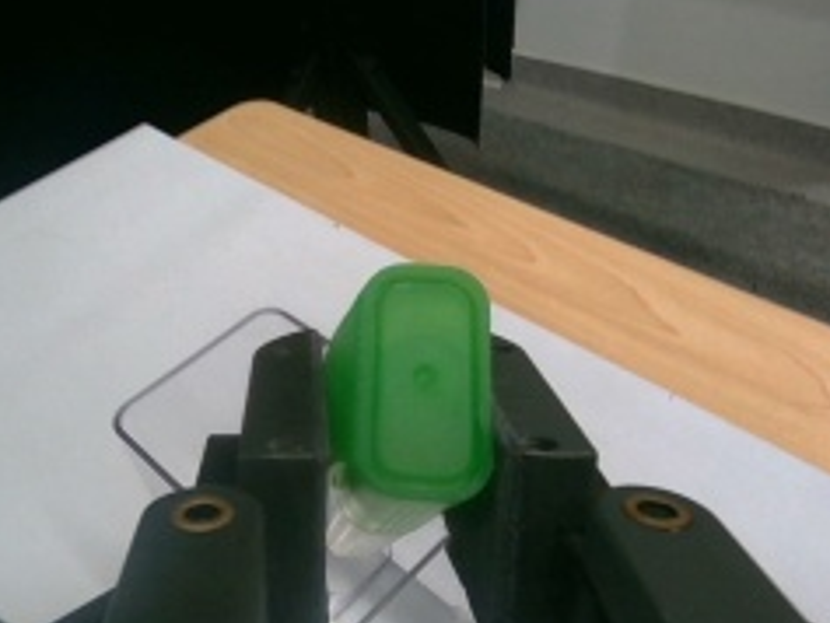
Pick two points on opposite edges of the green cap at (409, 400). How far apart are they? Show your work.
Real size ≈ 2.8 cm
Edges: (409, 264), (409, 502)
Apparent size = 502 − 264 = 238 px
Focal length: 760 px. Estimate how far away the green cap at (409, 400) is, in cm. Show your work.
Distance from the camera = focal length × real size ÷ apparent size = 760 × 2.8 ÷ 238 = 8.9 cm
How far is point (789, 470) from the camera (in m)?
0.28
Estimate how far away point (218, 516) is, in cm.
7.2
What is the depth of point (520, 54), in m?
1.91
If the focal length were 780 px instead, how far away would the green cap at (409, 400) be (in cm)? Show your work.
Distance from the camera = focal length × real size ÷ apparent size = 780 × 2.8 ÷ 238 = 9.2 cm
